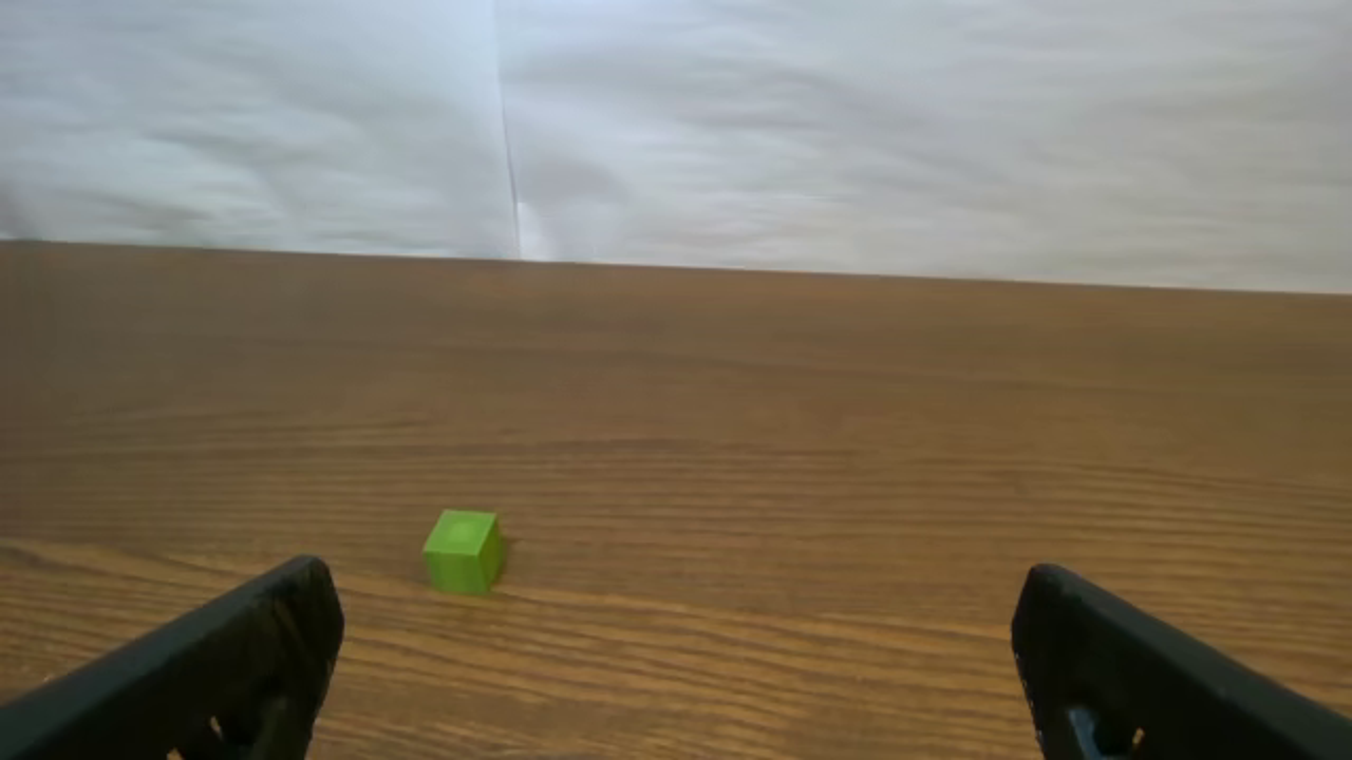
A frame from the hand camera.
Q1. Set the gripper width for the green cube at (461, 549): how wide is it? Tell me briefly.
A1. Around 0.034 meters across.

Q2. Report the depth value at the green cube at (461, 549). Tell me briefly.
A2. That's 0.305 meters.

